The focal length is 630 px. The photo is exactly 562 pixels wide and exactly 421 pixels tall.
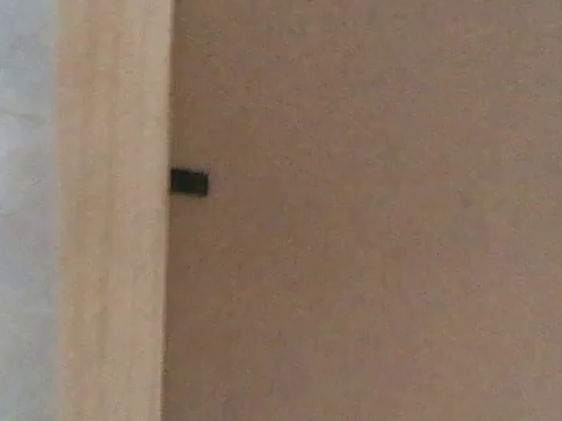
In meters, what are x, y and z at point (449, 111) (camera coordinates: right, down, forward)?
(0.034, -0.020, 0.136)

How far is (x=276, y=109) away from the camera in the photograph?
125mm

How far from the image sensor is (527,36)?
137 millimetres

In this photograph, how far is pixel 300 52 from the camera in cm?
12.3

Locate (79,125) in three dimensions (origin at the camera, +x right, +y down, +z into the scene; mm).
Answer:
(-37, -16, 113)

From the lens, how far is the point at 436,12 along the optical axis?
0.129m

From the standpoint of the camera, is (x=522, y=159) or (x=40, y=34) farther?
(x=522, y=159)

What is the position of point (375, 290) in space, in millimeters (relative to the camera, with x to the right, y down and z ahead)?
(21, 18, 143)

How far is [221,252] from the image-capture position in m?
0.130

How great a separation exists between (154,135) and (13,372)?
5.7 cm

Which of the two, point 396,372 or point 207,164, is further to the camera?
point 396,372

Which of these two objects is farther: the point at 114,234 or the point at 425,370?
the point at 425,370

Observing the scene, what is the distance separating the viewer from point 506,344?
156 millimetres

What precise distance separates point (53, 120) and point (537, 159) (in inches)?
4.06

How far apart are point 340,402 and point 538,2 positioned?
0.095 metres

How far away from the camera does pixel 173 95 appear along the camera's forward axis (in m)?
0.120

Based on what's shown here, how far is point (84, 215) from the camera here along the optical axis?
0.117 m

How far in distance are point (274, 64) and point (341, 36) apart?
14 mm

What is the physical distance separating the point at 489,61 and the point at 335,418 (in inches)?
3.34

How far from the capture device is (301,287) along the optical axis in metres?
0.137
